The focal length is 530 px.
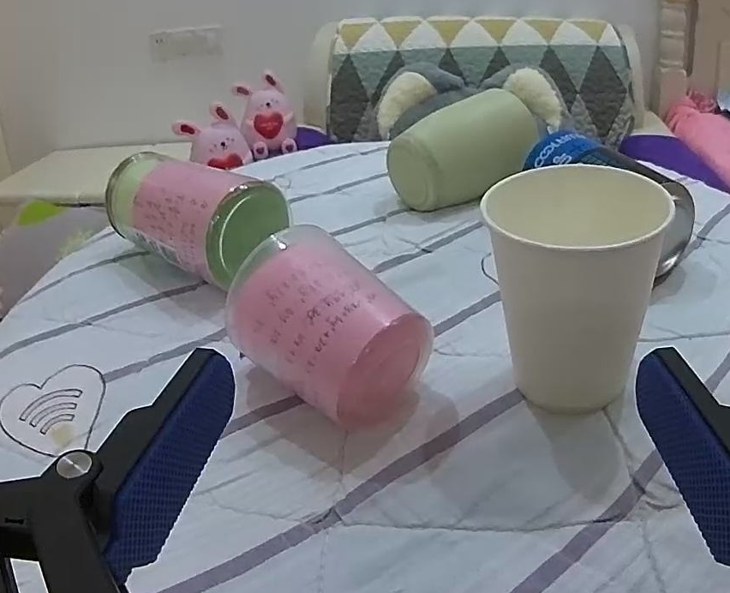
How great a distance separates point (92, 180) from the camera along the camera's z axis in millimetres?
1279

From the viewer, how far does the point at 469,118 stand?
367 mm

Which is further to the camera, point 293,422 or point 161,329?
point 161,329

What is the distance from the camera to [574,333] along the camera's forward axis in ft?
0.59

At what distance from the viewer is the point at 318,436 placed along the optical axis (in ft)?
0.69

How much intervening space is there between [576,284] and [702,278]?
0.537 feet

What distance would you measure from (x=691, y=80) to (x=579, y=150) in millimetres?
1067

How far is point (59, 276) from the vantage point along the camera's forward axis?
0.34m

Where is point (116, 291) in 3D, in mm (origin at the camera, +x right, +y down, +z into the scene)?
(-161, 2, 315)

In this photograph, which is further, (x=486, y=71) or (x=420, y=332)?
(x=486, y=71)

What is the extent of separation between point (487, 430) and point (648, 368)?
11.0 cm

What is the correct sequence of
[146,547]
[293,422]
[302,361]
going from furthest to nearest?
[293,422], [302,361], [146,547]

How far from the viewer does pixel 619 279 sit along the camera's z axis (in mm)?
161

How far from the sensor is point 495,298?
28.2cm

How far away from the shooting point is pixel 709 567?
0.13m

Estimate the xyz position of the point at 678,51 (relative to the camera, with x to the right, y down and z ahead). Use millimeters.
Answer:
(746, -566, 1000)

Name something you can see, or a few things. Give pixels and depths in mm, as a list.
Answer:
- striped cloth [356, 541]: 168 mm
- pink plastic cup [326, 332]: 194 mm
- green cup [463, 160]: 361 mm
- cream paper cup [575, 288]: 165 mm
- pink-and-green jar [199, 216]: 278 mm

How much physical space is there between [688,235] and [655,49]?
108.1cm
